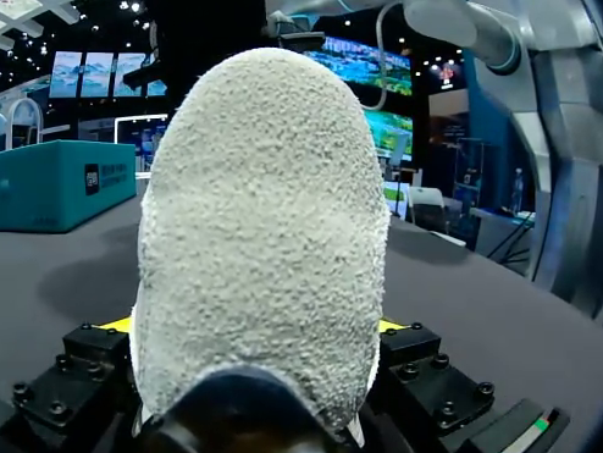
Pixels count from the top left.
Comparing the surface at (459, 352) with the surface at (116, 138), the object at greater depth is the surface at (116, 138).
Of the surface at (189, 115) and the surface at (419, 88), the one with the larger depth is the surface at (419, 88).
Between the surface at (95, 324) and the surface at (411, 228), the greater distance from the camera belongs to the surface at (411, 228).
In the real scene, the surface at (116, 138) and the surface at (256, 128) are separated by 528.7 cm, point to point.
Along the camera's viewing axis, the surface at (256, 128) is 5.6 cm out.
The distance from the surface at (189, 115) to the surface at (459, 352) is 19.2 cm.
